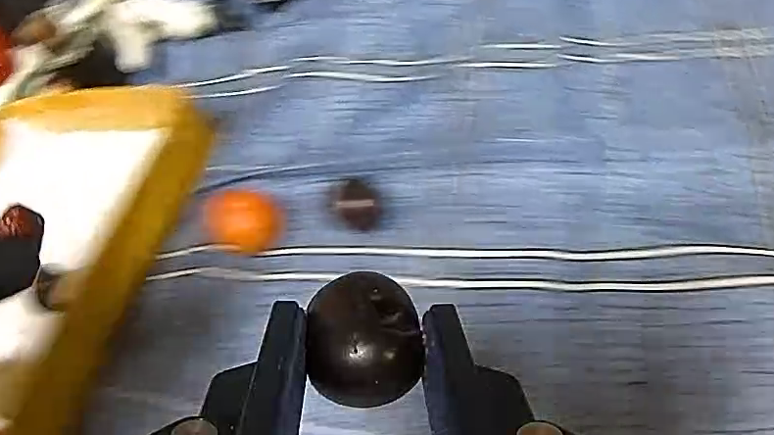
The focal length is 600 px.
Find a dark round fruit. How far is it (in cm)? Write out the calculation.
Location: (362, 325)
Opposite edges: (364, 271), (364, 407)
Apparent span = 407 - 271 = 136 px
True span: about 2.9 cm
Distance from the camera = focal length * true span / apparent span = 600 * 2.9 / 136 = 12.8 cm
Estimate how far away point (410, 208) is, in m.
0.280
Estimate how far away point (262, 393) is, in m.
0.091
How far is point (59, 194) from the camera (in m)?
0.389
